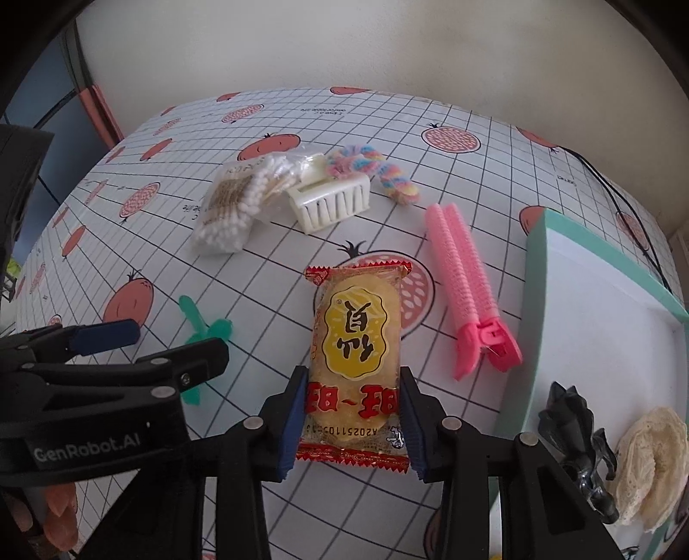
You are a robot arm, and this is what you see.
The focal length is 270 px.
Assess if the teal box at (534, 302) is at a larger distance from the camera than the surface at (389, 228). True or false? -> false
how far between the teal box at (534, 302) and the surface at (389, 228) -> ~105 millimetres
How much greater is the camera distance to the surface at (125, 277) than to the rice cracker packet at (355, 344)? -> ~70 millimetres
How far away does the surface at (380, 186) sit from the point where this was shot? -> ~197 millimetres
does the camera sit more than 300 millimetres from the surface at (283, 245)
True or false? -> false
